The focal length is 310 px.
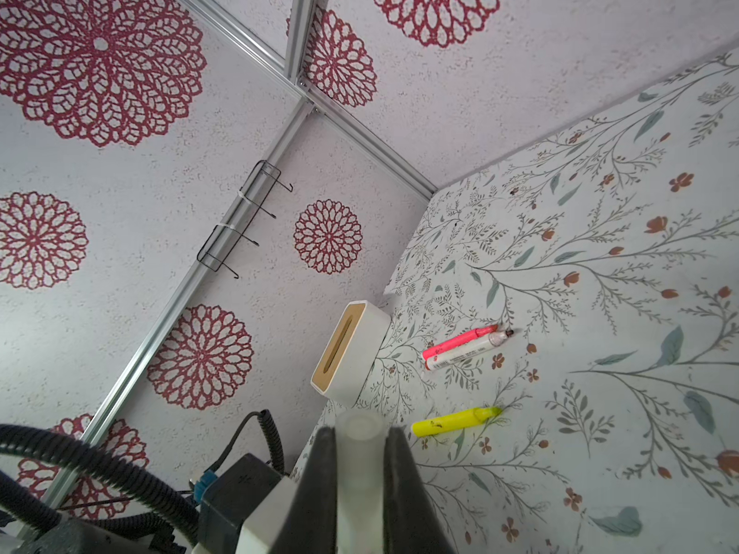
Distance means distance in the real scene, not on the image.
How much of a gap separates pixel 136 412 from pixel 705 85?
37.22 inches

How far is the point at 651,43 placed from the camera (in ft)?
1.144

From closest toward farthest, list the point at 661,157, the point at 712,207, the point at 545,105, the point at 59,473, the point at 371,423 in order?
1. the point at 371,423
2. the point at 712,207
3. the point at 661,157
4. the point at 545,105
5. the point at 59,473

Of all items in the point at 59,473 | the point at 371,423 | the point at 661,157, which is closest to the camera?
the point at 371,423

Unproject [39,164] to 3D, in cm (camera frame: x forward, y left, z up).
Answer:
(56.1, 62.1, 19.9)

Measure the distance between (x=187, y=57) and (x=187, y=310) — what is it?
0.510 metres

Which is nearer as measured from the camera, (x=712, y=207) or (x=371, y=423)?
(x=371, y=423)

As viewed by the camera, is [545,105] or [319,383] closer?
[545,105]

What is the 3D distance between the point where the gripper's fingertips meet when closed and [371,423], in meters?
0.007

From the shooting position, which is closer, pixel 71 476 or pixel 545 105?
pixel 545 105

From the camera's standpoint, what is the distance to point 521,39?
1.352 ft

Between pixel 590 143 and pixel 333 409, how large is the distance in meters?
0.578

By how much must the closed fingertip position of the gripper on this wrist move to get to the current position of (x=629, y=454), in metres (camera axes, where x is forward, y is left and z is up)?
(0.110, -0.170, -0.058)

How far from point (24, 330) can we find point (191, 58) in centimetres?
59.9

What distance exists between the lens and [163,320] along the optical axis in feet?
2.008

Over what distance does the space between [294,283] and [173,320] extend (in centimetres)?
25.4

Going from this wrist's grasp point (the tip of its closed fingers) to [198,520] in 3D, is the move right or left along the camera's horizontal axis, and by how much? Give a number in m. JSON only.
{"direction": "left", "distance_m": 0.083}

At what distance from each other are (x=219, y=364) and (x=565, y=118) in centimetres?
76.9

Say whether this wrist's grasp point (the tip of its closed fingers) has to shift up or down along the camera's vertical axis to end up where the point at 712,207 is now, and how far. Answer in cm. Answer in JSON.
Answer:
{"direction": "up", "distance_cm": 9.6}

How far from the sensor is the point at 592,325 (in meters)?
0.266

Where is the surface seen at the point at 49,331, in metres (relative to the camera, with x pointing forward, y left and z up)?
(0.570, 0.604, -0.096)

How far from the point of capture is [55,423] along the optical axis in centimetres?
57.3

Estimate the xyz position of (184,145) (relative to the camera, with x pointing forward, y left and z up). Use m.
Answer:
(0.642, 0.395, 0.263)

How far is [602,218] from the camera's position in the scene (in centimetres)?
31.2

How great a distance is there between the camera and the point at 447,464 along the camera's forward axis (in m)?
0.321

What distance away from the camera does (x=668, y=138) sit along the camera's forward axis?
29.3cm

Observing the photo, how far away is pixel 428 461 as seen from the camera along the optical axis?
13.60 inches
